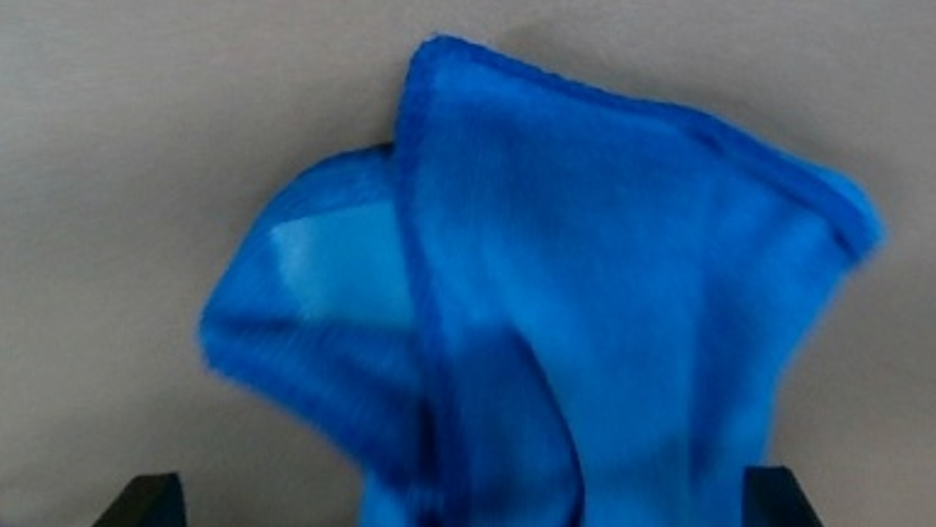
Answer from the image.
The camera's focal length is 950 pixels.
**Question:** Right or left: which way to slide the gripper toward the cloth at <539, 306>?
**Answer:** right

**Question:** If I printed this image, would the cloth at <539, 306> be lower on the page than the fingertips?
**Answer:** no

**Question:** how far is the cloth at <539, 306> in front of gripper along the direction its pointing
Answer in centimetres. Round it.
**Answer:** 2

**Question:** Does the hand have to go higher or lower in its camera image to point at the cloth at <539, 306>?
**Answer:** up

